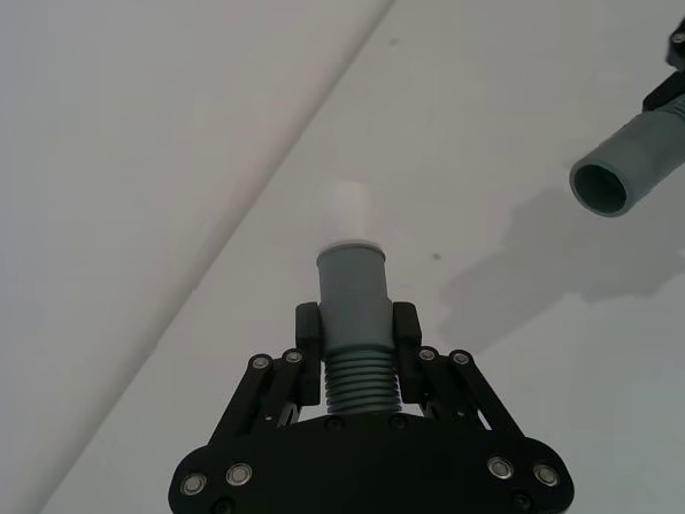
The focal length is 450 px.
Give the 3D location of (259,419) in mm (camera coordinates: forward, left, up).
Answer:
(115, 21, -41)

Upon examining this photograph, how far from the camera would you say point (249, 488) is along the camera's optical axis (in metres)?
0.090

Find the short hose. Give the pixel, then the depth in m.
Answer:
[353,335], 0.144 m

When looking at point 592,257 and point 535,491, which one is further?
point 592,257

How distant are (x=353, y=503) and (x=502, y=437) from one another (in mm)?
38

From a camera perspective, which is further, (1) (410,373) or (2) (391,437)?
(1) (410,373)

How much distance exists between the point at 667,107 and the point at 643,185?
43 mm

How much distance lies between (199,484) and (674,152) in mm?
188

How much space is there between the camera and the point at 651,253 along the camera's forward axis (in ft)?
0.868

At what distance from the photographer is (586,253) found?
0.880ft

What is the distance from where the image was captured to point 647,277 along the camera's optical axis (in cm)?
25.4

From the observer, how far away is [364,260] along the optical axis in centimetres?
15.6

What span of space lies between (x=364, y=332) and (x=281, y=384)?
0.032 metres

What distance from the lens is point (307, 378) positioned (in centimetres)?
13.7

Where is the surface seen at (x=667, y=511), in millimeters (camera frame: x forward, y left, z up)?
(183, -134, -105)

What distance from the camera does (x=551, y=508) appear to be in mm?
86

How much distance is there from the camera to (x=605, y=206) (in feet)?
0.558

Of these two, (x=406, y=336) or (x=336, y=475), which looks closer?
(x=336, y=475)
